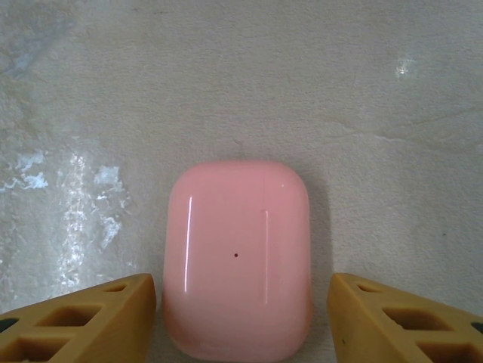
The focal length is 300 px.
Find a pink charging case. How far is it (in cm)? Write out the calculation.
Location: (237, 296)
Edges: (164, 261), (309, 261)
Size in pixels = 309 − 164 = 145 px
True size ≈ 4.3 cm
Distance = focal length × true size / size in pixels = 300 × 4.3 / 145 = 8.9 cm
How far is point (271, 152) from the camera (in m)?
0.11
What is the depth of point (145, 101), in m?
0.12
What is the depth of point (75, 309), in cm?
7.2
